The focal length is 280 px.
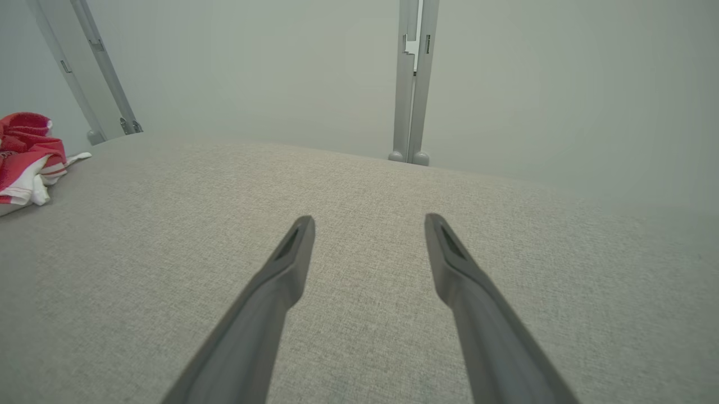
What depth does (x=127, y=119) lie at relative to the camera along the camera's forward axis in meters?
0.970

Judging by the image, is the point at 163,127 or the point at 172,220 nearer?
the point at 172,220

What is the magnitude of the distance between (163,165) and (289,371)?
0.360 metres

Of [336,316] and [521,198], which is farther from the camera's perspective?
[521,198]

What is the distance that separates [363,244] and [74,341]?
8.58 inches

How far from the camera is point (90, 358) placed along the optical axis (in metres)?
0.172

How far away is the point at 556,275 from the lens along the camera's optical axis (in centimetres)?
21.6

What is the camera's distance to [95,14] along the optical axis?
0.792m

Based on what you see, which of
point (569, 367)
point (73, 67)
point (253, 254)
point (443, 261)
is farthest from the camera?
point (73, 67)

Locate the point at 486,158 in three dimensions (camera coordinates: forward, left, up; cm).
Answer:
(65.3, -30.2, 10.1)

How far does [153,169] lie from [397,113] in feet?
1.642

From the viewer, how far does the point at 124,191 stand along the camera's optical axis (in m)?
0.332

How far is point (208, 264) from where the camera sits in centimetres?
23.0

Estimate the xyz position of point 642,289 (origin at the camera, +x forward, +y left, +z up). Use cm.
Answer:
(20.5, -22.1, -6.9)

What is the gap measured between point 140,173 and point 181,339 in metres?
0.296

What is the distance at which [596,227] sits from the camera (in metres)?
0.268

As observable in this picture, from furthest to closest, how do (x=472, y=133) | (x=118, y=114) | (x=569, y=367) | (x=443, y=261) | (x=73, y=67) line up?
(x=118, y=114) → (x=73, y=67) → (x=472, y=133) → (x=569, y=367) → (x=443, y=261)

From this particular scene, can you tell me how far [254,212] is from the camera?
0.287 m

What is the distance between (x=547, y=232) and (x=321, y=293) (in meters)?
0.218

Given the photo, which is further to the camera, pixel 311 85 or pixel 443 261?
pixel 311 85

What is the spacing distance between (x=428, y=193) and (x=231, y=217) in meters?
0.214

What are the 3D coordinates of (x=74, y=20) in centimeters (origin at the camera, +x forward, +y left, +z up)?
(77.3, 85.4, 54.4)

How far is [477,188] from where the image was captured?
335mm
